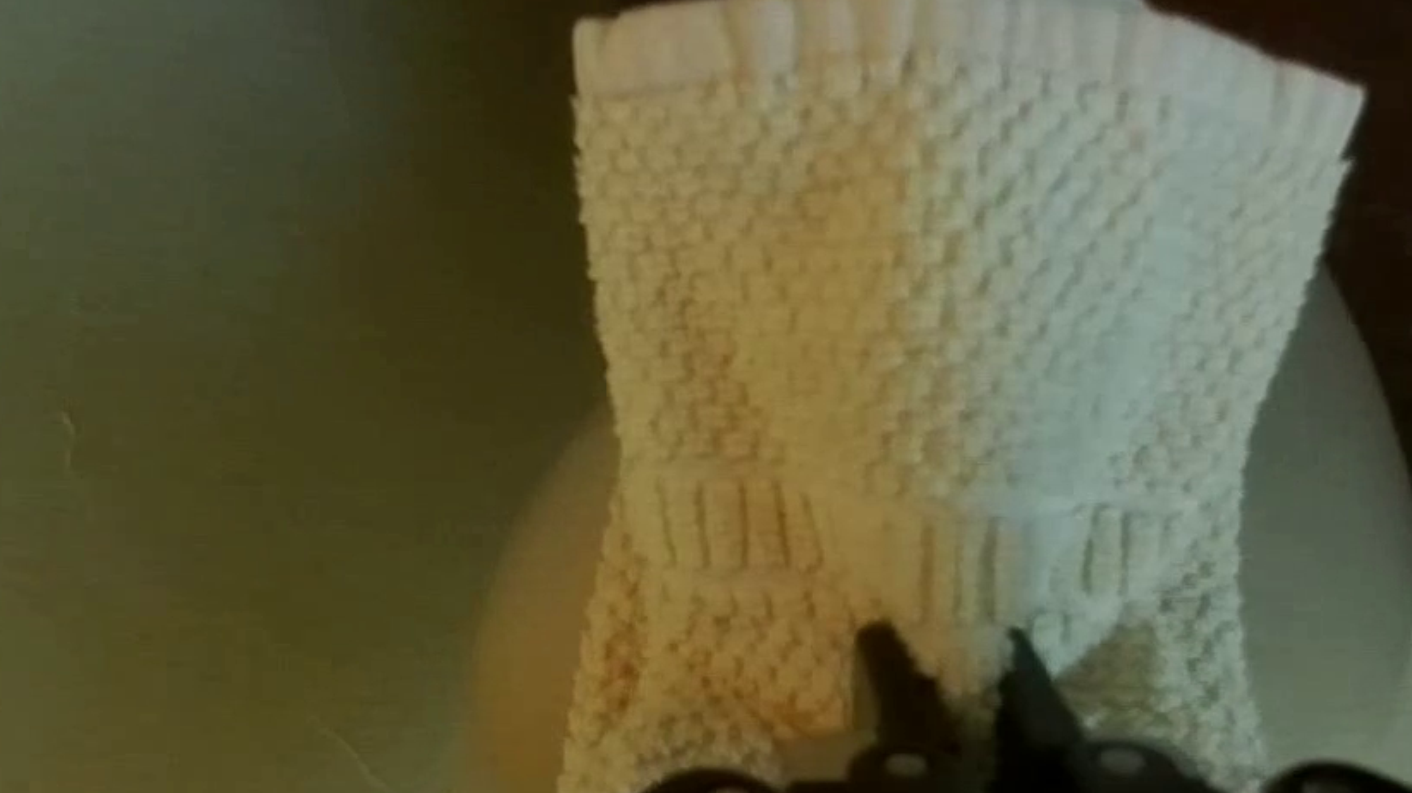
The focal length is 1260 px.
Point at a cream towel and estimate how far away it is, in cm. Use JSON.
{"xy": [957, 193], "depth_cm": 14.3}
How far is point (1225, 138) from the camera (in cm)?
14.7
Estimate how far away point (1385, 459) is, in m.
0.28
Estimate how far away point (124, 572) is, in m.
0.45
